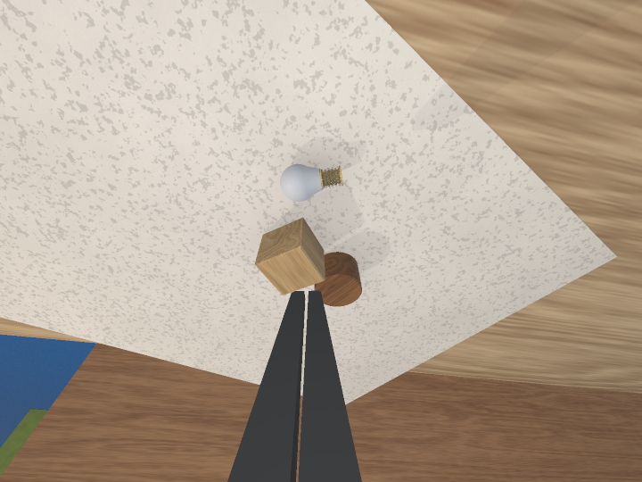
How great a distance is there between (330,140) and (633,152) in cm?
18.0

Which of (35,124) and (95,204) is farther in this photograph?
(95,204)

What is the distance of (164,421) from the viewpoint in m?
0.493

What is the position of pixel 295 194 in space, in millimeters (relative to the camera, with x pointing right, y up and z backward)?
(-14, 26, -141)

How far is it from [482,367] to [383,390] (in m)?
0.382

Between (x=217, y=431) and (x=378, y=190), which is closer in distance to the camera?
(x=378, y=190)

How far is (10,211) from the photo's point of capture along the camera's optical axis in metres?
0.170

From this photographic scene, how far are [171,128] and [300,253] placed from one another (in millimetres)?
98

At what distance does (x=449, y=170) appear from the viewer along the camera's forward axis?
156 millimetres

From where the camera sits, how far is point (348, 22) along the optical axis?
0.113 meters

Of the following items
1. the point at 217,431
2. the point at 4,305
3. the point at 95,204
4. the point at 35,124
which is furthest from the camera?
the point at 217,431

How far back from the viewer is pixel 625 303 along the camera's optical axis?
0.240 meters

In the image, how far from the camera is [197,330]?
25.6 centimetres

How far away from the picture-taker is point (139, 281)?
21.2 cm

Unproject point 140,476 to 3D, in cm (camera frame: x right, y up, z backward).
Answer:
(-30.4, -39.5, -43.1)

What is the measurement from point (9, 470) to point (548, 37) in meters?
0.805

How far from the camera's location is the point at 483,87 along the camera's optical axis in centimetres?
13.0
